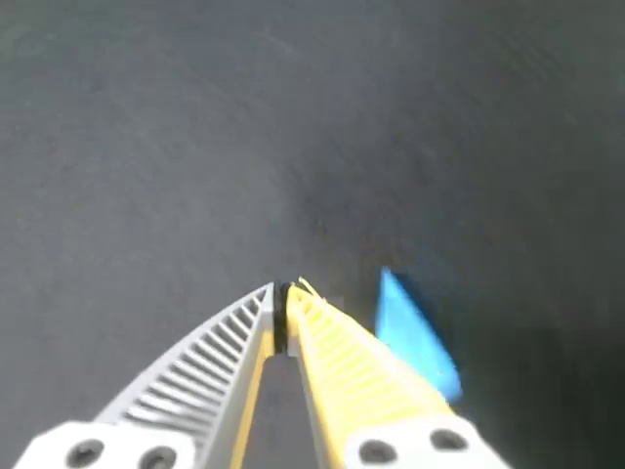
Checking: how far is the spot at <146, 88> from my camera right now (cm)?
15
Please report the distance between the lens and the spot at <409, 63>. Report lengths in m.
0.13
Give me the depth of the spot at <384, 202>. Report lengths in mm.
131
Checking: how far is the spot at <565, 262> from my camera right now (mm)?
121
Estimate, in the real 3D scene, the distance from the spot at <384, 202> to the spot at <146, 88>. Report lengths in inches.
3
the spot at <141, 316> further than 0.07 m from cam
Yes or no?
Yes
